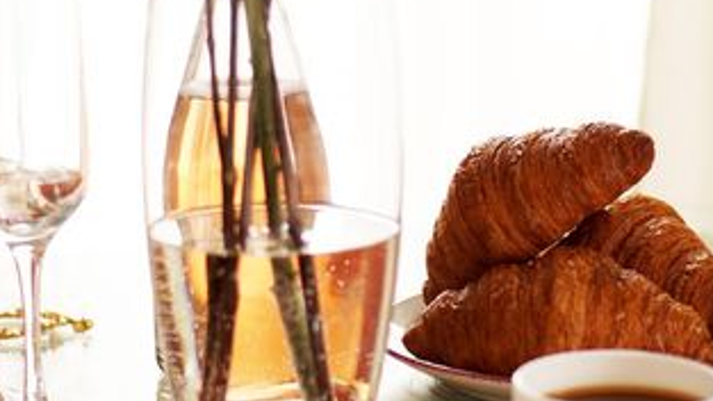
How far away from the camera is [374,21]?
97cm

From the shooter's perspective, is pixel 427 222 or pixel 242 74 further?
pixel 427 222

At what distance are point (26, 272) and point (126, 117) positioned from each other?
3.86ft

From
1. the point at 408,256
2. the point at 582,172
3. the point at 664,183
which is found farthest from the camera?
the point at 664,183

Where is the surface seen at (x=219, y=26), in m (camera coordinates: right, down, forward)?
(-0.07, -0.09, 0.97)

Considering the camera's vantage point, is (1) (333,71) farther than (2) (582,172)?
No

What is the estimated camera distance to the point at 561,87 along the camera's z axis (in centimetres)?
209

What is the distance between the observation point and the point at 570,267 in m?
1.10

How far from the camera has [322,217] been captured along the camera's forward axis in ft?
3.22

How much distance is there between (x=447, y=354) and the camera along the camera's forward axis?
1.10m

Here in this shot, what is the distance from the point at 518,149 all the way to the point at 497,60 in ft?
3.08

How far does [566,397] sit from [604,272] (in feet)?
0.66

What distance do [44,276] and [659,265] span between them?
499mm

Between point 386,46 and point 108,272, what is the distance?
1.75 ft

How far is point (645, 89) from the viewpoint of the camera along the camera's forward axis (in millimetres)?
2004

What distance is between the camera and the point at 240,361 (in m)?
0.98

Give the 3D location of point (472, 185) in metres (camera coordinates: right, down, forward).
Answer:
(0.07, -0.01, 1.17)

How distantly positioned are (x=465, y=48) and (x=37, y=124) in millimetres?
1128

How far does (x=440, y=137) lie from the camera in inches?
84.0

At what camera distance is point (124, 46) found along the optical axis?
7.22ft

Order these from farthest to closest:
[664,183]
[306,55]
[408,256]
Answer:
[664,183] > [408,256] > [306,55]

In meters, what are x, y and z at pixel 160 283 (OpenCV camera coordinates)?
(-0.10, 0.04, 0.99)

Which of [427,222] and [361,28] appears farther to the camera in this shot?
[427,222]
